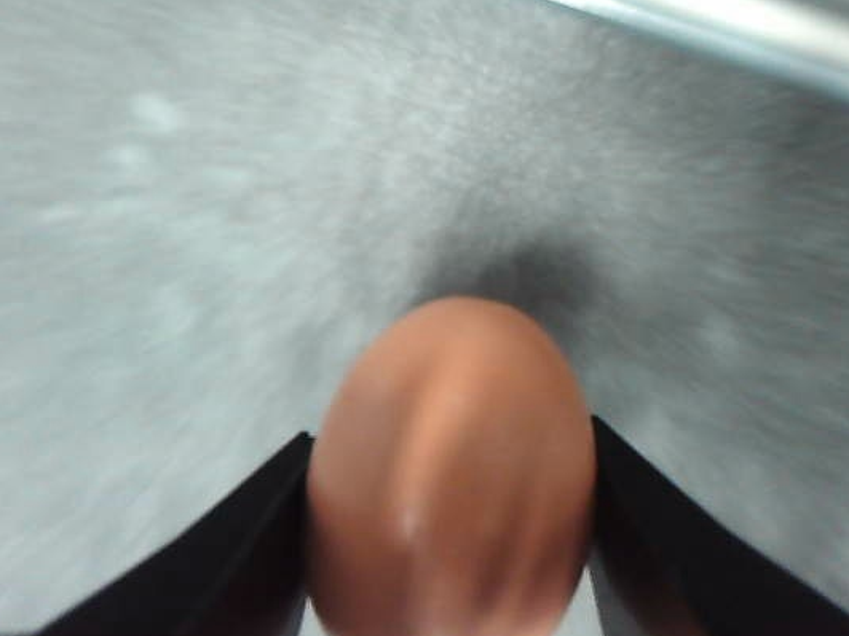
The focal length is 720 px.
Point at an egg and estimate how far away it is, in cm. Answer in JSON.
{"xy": [452, 483], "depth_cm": 8.6}
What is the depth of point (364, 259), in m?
0.147
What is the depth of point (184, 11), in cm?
15.3
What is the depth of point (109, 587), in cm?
7.5
